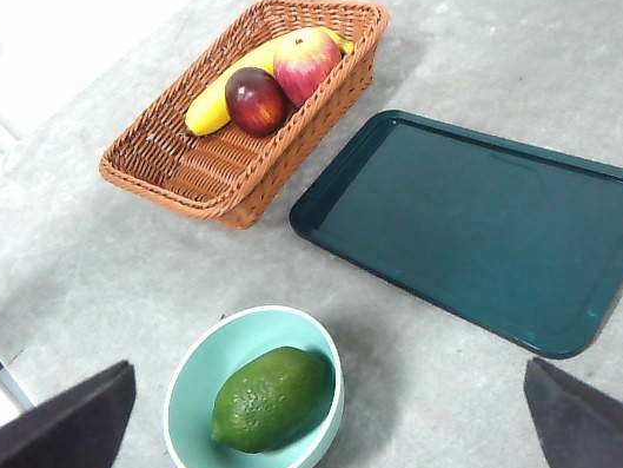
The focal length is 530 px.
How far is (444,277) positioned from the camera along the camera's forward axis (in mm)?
396

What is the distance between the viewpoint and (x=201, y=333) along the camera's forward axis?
1.467 feet

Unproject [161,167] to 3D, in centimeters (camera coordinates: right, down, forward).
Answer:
(-16.0, -7.0, 57.7)

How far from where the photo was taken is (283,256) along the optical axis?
46.8cm

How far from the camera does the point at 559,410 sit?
0.10 meters

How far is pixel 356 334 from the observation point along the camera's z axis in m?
0.40

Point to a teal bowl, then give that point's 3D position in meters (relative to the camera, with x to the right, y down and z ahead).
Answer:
(197,463), at (-0.070, 0.141, 0.326)

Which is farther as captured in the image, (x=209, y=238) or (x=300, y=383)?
(x=209, y=238)

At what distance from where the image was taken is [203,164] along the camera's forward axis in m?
0.57

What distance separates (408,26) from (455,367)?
421 millimetres

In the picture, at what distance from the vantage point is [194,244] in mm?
514

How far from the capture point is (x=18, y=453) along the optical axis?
3.32 inches

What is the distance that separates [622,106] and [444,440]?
1.039 ft

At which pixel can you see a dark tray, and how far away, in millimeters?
(491, 219), 413 millimeters

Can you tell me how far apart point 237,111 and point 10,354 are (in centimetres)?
31.5

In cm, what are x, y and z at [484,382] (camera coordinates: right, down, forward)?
(11.3, 9.7, 34.3)

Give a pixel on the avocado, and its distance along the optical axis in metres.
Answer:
(274,397), 0.335 metres

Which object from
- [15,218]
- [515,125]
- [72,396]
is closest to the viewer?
[72,396]

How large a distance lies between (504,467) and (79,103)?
718 millimetres

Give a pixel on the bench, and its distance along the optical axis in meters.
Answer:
(497, 38), 0.552 meters

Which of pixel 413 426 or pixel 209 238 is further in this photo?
pixel 209 238
